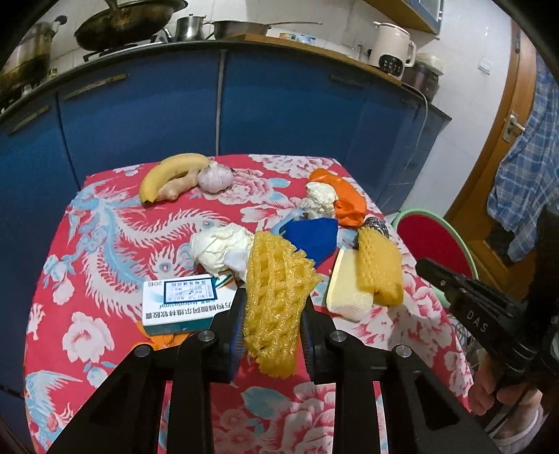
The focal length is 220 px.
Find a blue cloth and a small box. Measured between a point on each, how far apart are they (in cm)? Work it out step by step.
Blue cloth: pixel (315, 237), depth ≈ 24.5 cm
Small box: pixel (179, 305), depth ≈ 16.2 cm
Gap in the image plane ≈ 13.9 cm
Depth gap = 24.5 - 16.2 = 8.3 cm
Straight-line distance = sqrt(gap in the image plane^2 + depth gap^2) = sqrt(13.9^2 + 8.3^2) = 16.2 cm
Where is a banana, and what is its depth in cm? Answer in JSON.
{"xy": [177, 164], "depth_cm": 31.9}
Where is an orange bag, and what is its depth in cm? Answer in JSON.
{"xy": [350, 205], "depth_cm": 29.5}
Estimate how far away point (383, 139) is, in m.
0.738
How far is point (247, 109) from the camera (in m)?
0.454
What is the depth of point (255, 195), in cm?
32.8
